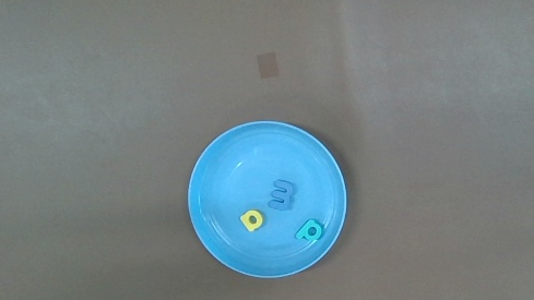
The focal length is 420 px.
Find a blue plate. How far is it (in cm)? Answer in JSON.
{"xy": [269, 168], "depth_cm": 54.0}
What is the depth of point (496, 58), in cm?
52.5
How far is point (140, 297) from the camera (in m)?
0.567
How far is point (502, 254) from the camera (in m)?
0.551
